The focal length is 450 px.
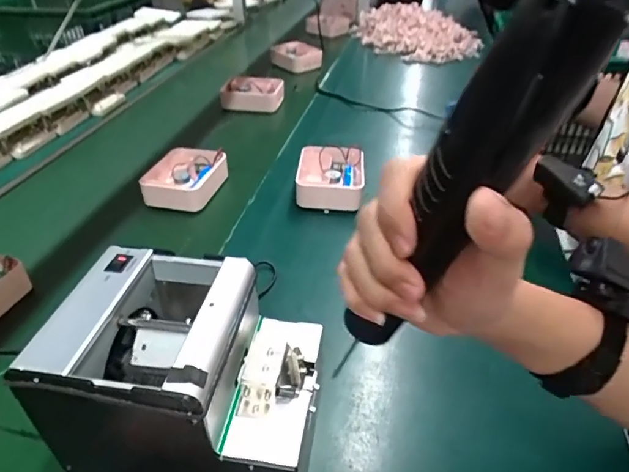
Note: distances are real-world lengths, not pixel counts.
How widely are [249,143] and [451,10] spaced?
0.917 meters

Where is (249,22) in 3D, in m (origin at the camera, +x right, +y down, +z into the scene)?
(-0.251, -0.821, 1.744)

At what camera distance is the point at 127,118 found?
4.555 feet

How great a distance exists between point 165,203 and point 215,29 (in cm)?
103.9

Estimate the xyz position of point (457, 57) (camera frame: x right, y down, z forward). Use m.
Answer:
(0.407, -0.507, 1.284)

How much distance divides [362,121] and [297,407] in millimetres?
730

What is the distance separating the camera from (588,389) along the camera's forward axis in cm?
29.4

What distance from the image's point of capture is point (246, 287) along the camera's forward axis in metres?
0.339

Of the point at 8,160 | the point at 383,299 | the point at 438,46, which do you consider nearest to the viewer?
the point at 383,299

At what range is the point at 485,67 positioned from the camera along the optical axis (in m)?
0.181

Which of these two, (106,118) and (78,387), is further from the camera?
(106,118)

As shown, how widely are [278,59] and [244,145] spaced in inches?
11.49

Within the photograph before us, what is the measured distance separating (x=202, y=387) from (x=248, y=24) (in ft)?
5.744

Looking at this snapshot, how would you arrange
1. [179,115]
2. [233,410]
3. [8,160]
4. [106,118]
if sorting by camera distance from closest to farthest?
[233,410]
[8,160]
[106,118]
[179,115]

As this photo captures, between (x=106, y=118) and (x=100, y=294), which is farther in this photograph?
(x=106, y=118)

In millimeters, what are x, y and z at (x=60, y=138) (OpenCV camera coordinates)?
(-498, -191, 887)

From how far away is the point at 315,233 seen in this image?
24.80 inches

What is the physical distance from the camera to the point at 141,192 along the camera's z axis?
67.8 centimetres

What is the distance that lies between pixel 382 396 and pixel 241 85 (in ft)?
2.681

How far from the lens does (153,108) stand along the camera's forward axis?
4.722 feet

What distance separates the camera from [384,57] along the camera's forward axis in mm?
1347

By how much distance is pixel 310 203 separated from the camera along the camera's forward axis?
65.6cm

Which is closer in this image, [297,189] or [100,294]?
[100,294]
